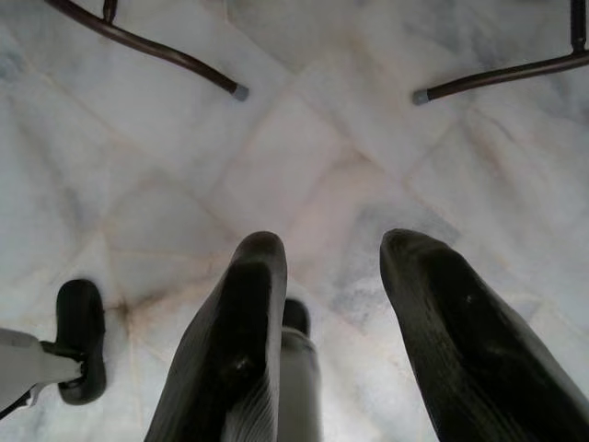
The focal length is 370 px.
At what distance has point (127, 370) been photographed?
0.614 m

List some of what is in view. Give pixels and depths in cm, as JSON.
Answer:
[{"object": "pale tiled floor", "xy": [304, 138], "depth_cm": 66.6}]

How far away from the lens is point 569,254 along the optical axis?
0.660 m

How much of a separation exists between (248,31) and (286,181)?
0.294 metres

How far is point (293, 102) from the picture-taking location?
0.673 m

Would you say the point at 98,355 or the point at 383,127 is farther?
the point at 383,127

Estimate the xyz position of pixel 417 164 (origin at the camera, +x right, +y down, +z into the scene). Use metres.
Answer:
(0.219, -0.097, 0.668)

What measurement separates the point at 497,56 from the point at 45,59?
0.841 metres

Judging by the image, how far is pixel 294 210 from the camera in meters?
0.651

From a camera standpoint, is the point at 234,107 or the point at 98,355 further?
the point at 234,107

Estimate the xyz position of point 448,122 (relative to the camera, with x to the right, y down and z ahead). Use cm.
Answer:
(28.1, -17.5, 67.9)

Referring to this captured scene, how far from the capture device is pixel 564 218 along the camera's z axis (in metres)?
0.666

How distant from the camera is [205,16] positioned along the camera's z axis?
0.693 metres

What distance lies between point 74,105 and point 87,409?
52.1 centimetres

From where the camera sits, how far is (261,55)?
683 millimetres

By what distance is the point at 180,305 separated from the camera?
627 millimetres

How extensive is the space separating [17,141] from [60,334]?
0.351m

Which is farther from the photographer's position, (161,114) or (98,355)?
(161,114)
